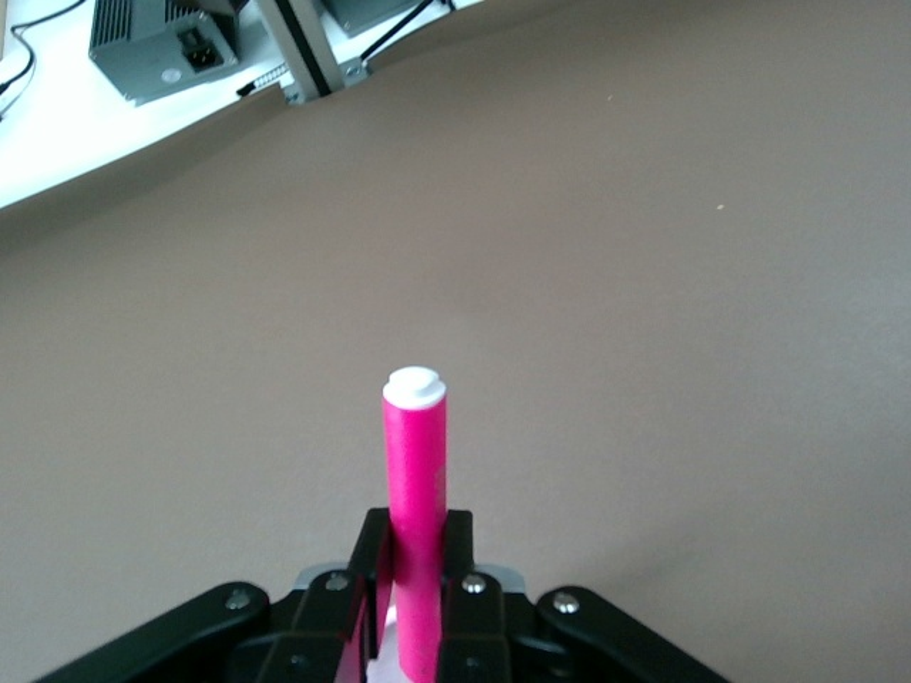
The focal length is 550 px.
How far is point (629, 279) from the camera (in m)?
0.35
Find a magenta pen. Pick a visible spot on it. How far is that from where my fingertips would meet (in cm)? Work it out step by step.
Where the fingertips would meet: pixel (422, 544), depth ≈ 16.4 cm
Magenta pen: pixel (416, 392), depth ≈ 12.7 cm
Ahead = object depth - fingertip depth = 12.7 - 16.4 = -3.7 cm
Right of the fingertips ≈ 0.1 cm
Down from the fingertips ≈ -4.9 cm
Distance = √(ahead² + right² + down²) = √((-3.7)² + 0.1² + (-4.9)²) = 6.1 cm
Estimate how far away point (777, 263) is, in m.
0.34
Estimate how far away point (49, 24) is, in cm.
67.6
